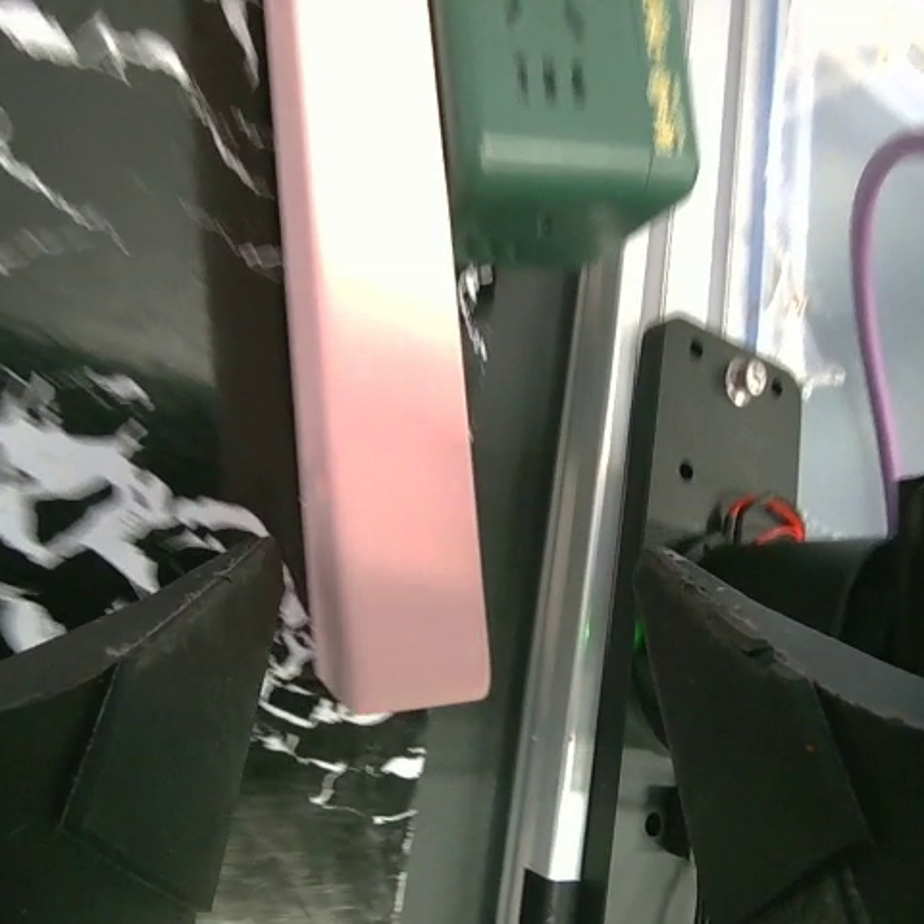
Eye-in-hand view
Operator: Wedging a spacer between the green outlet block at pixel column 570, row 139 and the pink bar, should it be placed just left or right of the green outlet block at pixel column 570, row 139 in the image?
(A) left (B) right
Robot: (A) left
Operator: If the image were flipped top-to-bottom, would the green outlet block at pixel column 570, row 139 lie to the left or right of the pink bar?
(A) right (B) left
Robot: (A) right
